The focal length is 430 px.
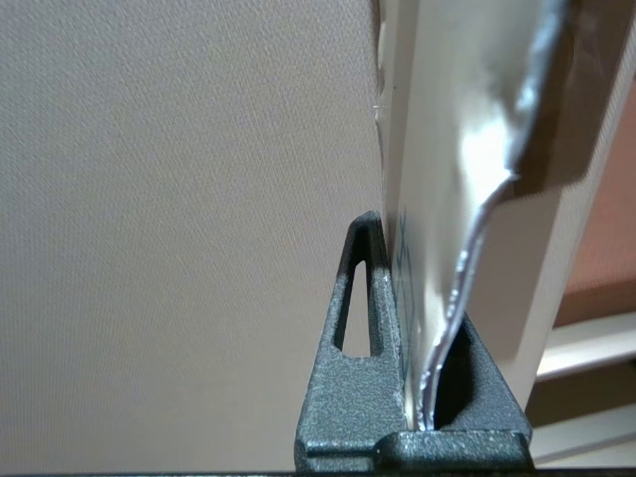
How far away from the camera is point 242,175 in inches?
6.57

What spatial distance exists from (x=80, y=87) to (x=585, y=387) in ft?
3.27

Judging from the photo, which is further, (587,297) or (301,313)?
(587,297)

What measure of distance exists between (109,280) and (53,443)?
14.1cm

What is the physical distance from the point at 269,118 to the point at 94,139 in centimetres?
5.9

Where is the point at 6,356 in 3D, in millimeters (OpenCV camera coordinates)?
(-146, 55, 210)

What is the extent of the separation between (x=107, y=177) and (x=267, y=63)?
0.231ft

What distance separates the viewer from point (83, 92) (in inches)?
5.51

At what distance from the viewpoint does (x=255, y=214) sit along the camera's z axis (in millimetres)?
180

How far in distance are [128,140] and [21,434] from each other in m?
0.20

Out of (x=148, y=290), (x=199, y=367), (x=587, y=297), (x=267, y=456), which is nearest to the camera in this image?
(x=148, y=290)

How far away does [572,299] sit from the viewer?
20.16 inches

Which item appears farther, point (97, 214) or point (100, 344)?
point (100, 344)

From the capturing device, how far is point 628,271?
0.51m

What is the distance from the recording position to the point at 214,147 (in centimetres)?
15.8

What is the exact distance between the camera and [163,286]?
19.7 centimetres

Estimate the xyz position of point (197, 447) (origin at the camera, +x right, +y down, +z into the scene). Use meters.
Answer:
(-0.080, 0.140, 0.292)

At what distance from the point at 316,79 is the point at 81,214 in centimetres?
10.1

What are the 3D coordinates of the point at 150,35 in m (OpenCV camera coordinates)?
(-0.050, -0.060, 0.132)

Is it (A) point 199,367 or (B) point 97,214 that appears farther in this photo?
(A) point 199,367

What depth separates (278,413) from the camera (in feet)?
0.92

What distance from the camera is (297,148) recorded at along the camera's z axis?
163 millimetres

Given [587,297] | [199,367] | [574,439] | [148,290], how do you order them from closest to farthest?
[148,290]
[199,367]
[587,297]
[574,439]
